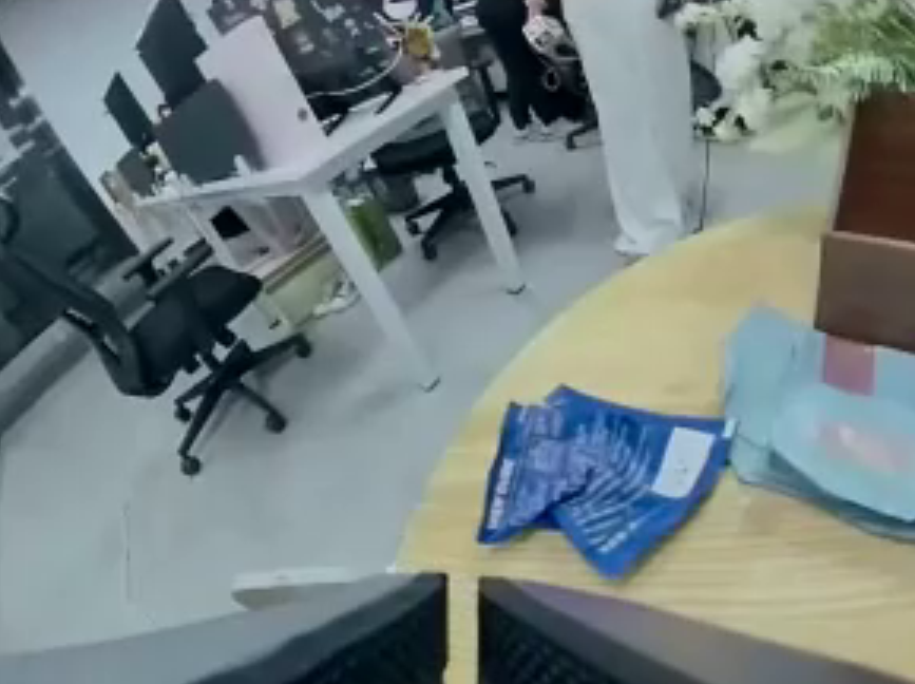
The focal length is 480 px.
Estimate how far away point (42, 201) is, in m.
3.044
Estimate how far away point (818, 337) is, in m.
0.239
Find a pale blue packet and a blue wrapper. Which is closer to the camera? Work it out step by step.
Pale blue packet: pixel (875, 432), depth ≈ 17.7 cm
Blue wrapper: pixel (603, 473), depth ≈ 22.7 cm
Depths: 17.7 < 22.7
Closer: pale blue packet
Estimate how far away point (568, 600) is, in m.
0.094
